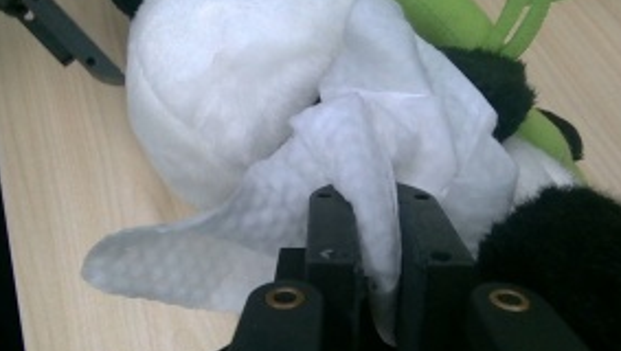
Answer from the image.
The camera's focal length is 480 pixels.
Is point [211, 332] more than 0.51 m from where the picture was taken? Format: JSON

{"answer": false}

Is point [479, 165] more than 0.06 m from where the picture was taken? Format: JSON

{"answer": true}

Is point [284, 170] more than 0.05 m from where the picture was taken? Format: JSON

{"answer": true}

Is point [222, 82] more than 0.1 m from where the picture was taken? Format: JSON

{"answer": true}

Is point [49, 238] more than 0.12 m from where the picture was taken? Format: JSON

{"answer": true}

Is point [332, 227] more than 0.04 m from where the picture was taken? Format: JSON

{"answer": true}

